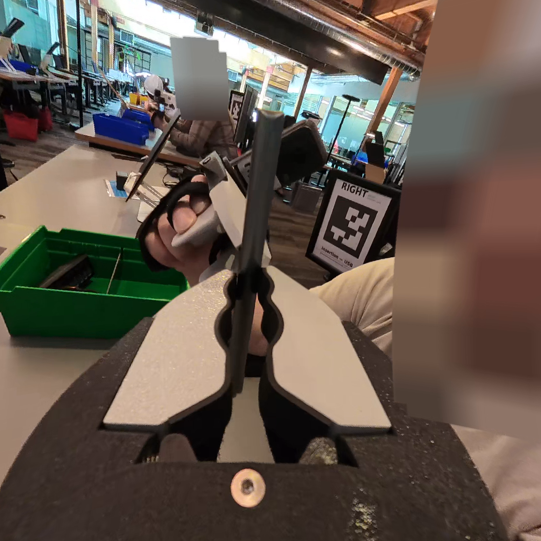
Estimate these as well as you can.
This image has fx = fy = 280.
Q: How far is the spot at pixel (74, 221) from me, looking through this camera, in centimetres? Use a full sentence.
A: The camera sees the spot at pixel (74, 221) at a depth of 83.6 centimetres.
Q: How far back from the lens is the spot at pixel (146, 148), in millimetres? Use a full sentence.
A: From the lens, the spot at pixel (146, 148) is about 1816 millimetres away.
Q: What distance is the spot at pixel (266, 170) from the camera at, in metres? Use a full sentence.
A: Measured from the camera, the spot at pixel (266, 170) is 0.114 metres away.
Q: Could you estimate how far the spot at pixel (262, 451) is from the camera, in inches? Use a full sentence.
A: The z-distance from the camera to the spot at pixel (262, 451) is 14.7 inches.
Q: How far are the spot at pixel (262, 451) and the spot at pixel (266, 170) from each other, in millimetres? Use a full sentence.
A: Taking depth into account, the spot at pixel (262, 451) and the spot at pixel (266, 170) are 390 millimetres apart.
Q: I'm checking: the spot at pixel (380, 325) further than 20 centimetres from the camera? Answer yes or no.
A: yes
